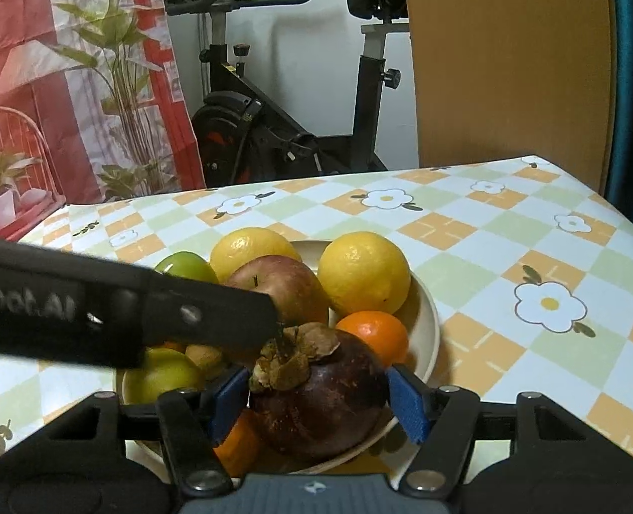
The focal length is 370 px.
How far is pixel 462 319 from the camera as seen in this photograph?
23.2 cm

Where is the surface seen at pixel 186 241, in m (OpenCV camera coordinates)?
(-0.141, -0.018, 0.391)

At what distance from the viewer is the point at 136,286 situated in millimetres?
80

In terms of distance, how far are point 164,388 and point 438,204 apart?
0.321 m

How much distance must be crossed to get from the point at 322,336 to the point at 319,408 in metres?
0.025

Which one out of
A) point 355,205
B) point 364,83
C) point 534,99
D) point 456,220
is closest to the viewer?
point 456,220

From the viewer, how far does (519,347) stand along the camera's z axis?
20.1 cm

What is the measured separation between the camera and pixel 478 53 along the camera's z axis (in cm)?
45.6

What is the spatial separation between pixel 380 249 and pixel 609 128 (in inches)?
18.06

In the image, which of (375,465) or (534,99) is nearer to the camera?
(375,465)

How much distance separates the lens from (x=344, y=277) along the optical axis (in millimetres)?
207

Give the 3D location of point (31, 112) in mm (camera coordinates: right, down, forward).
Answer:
(-771, -411, 744)

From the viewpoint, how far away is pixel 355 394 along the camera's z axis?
4.65 inches

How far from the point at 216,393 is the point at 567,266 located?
11.19 inches

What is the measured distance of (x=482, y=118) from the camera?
19.98 inches

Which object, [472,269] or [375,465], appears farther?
[472,269]

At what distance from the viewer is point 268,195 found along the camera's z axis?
0.468m

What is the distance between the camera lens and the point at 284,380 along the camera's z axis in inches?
4.63

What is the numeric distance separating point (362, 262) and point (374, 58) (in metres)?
0.835

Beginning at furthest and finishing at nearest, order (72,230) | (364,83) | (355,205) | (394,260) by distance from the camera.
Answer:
(364,83), (72,230), (355,205), (394,260)

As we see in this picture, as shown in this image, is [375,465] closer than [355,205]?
Yes

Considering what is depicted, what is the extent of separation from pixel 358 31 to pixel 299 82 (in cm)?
32.5

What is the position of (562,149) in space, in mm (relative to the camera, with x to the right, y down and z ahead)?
(364, -166, 454)
